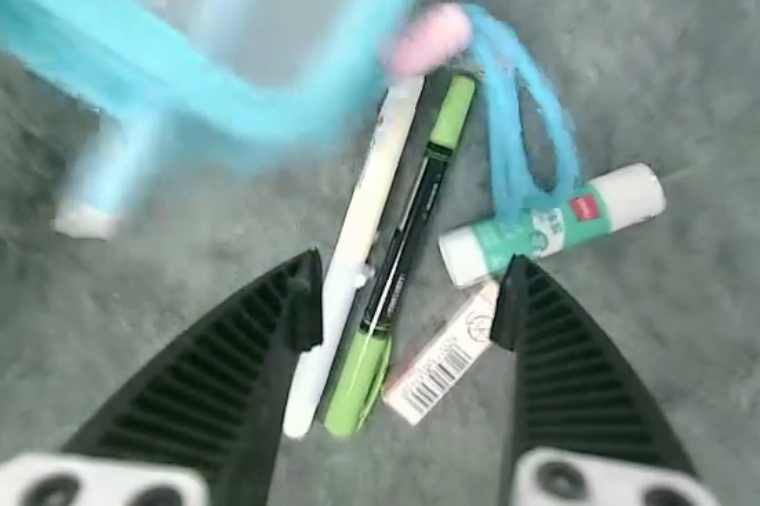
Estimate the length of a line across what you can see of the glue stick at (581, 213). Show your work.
Physical size ≈ 8.7 cm
Endpoints: (445, 264), (661, 184)
Size in the image = √((661 − 445)² + (264 − 184)²) = 230 px
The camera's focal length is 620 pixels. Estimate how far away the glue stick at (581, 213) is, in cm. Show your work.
Depth = focal length × physical size ÷ size in the image = 620 × 8.7 ÷ 230 = 23.5 cm
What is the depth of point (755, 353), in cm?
25.4
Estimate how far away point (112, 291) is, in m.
0.233
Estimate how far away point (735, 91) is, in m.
0.243
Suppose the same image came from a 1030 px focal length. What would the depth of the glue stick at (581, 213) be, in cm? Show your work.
Depth = focal length × physical size ÷ size in the image = 1030 × 8.7 ÷ 230 = 39.0 cm
